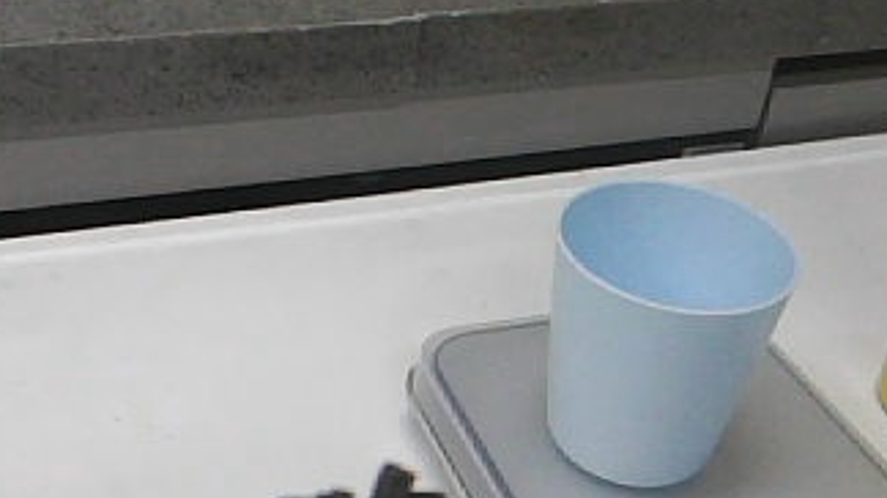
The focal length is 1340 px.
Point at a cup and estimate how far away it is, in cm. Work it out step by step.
Location: (674, 277)
Endpoints: (649, 485), (685, 186)
Size in the image = √((685 − 649)² + (485 − 186)²) = 301 px
True size ≈ 9.9 cm
Distance from the camera = focal length × true size ÷ size in the image = 1340 × 9.9 ÷ 301 = 44.1 cm
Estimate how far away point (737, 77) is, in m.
0.715
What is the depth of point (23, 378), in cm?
52.7
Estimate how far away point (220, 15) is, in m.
0.589
